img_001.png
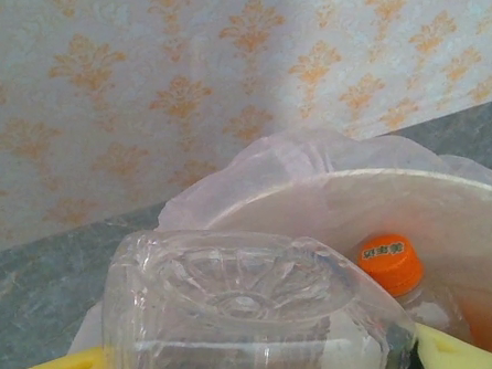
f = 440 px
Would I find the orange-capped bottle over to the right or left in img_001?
right

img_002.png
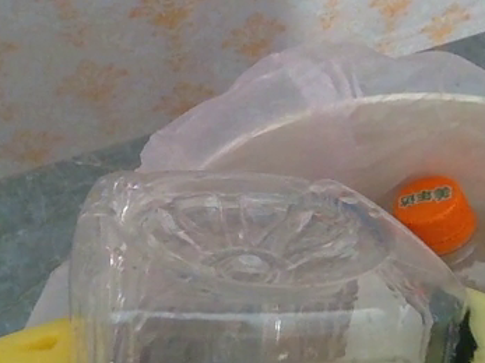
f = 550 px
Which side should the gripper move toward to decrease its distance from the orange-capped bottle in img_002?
right

